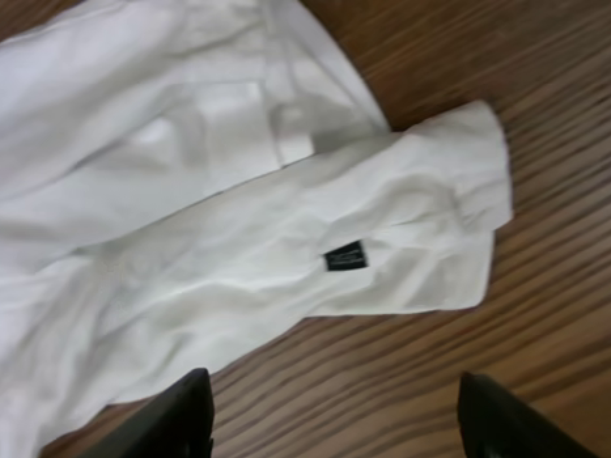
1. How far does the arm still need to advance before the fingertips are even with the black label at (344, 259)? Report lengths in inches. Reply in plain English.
To be level with the black label at (344, 259), the gripper must still advance 3.1 in.
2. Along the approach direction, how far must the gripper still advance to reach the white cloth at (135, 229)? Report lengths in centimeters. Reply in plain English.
The approach-axis offset between the TCP and the white cloth at (135, 229) is 8.4 cm.
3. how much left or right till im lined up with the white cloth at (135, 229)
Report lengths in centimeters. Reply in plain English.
Lining my fingers up with the white cloth at (135, 229) takes a sideways move of 8.5 cm to the left.
